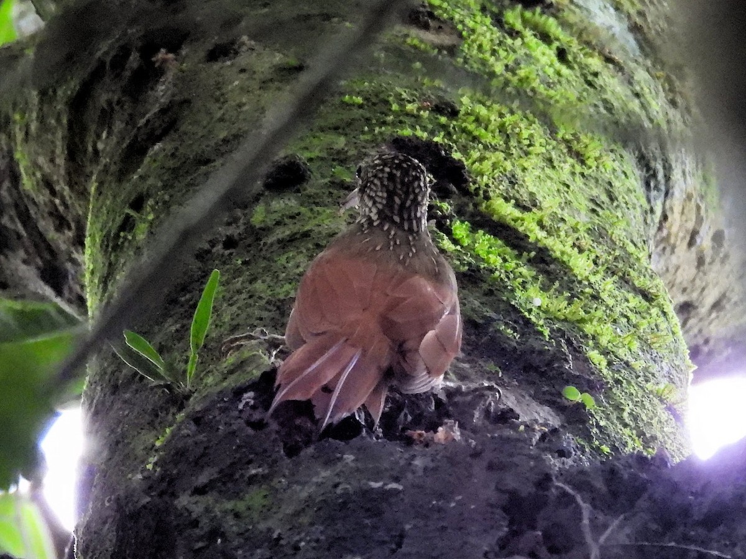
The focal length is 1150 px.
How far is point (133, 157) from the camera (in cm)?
62.9
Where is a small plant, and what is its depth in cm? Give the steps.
Location: (156, 362)
Edge pixels: (143, 376), (219, 272)
Span in pixels = √((219 − 143)² + (376 − 272)²) = 129 px
Actual span ≈ 5.0 cm
Depth = focal length × actual span / span in pixels = 1150 × 5.0 / 129 = 44.6 cm
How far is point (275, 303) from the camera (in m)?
0.492
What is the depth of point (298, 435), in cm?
41.8
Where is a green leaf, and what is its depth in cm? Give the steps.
Location: (204, 313)
Edge pixels: (193, 353), (216, 269)
Span in pixels = √((216 − 193)² + (353 − 269)²) = 87 px
Actual span ≈ 3.4 cm
Depth = focal length × actual span / span in pixels = 1150 × 3.4 / 87 = 44.9 cm
